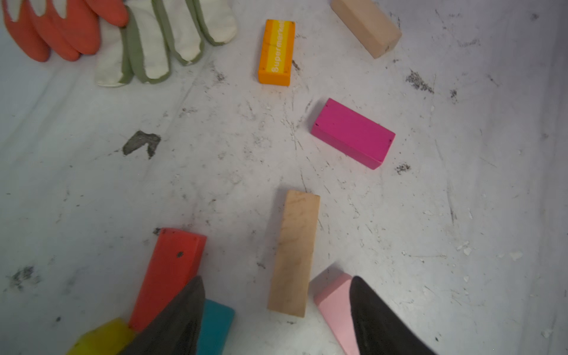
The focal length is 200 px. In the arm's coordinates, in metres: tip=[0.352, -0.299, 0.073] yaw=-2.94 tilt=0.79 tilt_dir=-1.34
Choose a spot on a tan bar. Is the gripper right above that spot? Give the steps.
Tan bar: pixel (295, 251)
Spot straight below the gripper: (279, 277)
Offset right in the image ≈ 0.011 m
Offset up in the image ≈ 0.015 m
Image right, in the arm's axes = (cos(yaw), sin(yaw)) = (cos(-2.94), sin(-2.94)) = (-0.980, -0.200)
Image up, in the arm's axes = (-sin(yaw), cos(yaw)) = (0.200, -0.980)
Move = offset right · image right + offset up · image up = 0.011 · (-0.980, -0.200) + 0.015 · (0.200, -0.980) = (-0.008, -0.017) m
Goal = tip + move = (0.352, -0.299) + (-0.008, -0.017) = (0.344, -0.316) m
Distance to move = √((-0.008)² + (-0.017)²) = 0.019 m
Lined up (within 0.02 m)? 0.019 < 0.02, so yes
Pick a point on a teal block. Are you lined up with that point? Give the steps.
Teal block: pixel (214, 326)
Spot straight below the gripper: (279, 277)
Offset right in the image ≈ -0.042 m
Offset up in the image ≈ -0.027 m
Image right, in the arm's axes = (cos(yaw), sin(yaw)) = (cos(-2.94), sin(-2.94)) = (-0.980, -0.200)
Image up, in the arm's axes = (-sin(yaw), cos(yaw)) = (0.200, -0.980)
Move = offset right · image right + offset up · image up = -0.042 · (-0.980, -0.200) + (-0.027) · (0.200, -0.980) = (0.036, 0.035) m
Goal = tip + move = (0.352, -0.299) + (0.036, 0.035) = (0.388, -0.264) m
Distance to move = √(0.036² + 0.035²) = 0.050 m
Lined up (within 0.02 m)? 0.050 ≥ 0.02, so no
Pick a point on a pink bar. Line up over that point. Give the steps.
Pink bar: pixel (333, 304)
Spot straight below the gripper: (279, 277)
Offset right in the image ≈ 0.035 m
Offset up in the image ≈ -0.015 m
Image right, in the arm's axes = (cos(yaw), sin(yaw)) = (cos(-2.94), sin(-2.94)) = (-0.980, -0.200)
Image up, in the arm's axes = (-sin(yaw), cos(yaw)) = (0.200, -0.980)
Move = offset right · image right + offset up · image up = 0.035 · (-0.980, -0.200) + (-0.015) · (0.200, -0.980) = (-0.037, 0.008) m
Goal = tip + move = (0.352, -0.299) + (-0.037, 0.008) = (0.315, -0.291) m
Distance to move = √((-0.037)² + 0.008²) = 0.038 m
Lined up before the move (within 0.02 m)? 0.038 ≥ 0.02, so no
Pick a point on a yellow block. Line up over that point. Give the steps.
Yellow block: pixel (105, 337)
Spot straight below the gripper: (279, 277)
Offset right in the image ≈ -0.104 m
Offset up in the image ≈ -0.029 m
Image right, in the arm's axes = (cos(yaw), sin(yaw)) = (cos(-2.94), sin(-2.94)) = (-0.980, -0.200)
Image up, in the arm's axes = (-sin(yaw), cos(yaw)) = (0.200, -0.980)
Move = offset right · image right + offset up · image up = -0.104 · (-0.980, -0.200) + (-0.029) · (0.200, -0.980) = (0.096, 0.049) m
Goal = tip + move = (0.352, -0.299) + (0.096, 0.049) = (0.448, -0.250) m
Distance to move = √(0.096² + 0.049²) = 0.108 m
Lined up before the move (within 0.02 m)? 0.108 ≥ 0.02, so no
